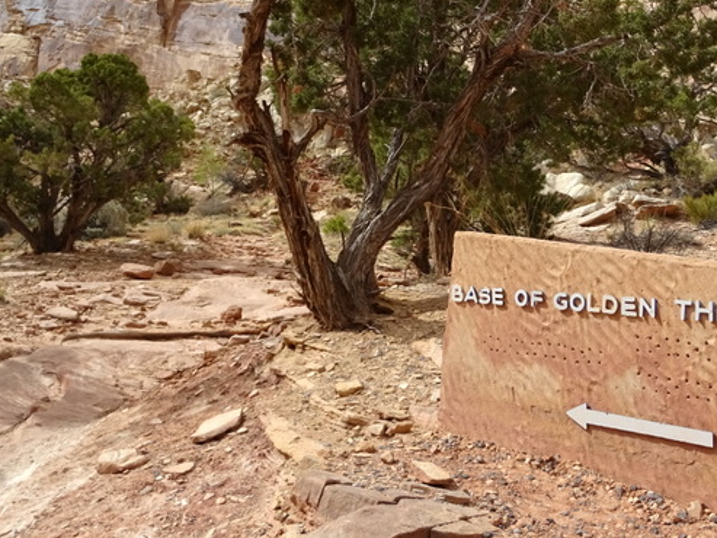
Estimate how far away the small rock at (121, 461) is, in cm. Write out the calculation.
Endpoints: (96, 465), (147, 457)
True size ≈ 27.9 cm
Apparent size = sqrt((147 - 96)^2 + (465 - 457)^2) = 52 px
Focal length ≈ 750 px
Depth = focal length * true size / apparent size = 750 * 27.9 / 52 = 402.4 cm
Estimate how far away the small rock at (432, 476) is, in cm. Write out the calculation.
Endpoints: (410, 466), (455, 483)
True size ≈ 20.9 cm
Apparent size = sqrt((455 - 410)^2 + (483 - 466)^2) = 48 px
Depth = focal length * true size / apparent size = 750 * 20.9 / 48 = 326.6 cm
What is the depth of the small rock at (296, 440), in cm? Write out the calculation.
Endpoints: (258, 416), (323, 460)
True size ≈ 39.5 cm
Apparent size = sqrt((323 - 258)^2 + (460 - 416)^2) = 78 px
Depth = focal length * true size / apparent size = 750 * 39.5 / 78 = 379.8 cm
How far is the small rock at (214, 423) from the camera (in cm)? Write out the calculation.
Endpoints: (191, 438), (243, 415)
True size ≈ 32.5 cm
Apparent size = sqrt((243 - 191)^2 + (438 - 415)^2) = 57 px
Depth = focal length * true size / apparent size = 750 * 32.5 / 57 = 427.6 cm
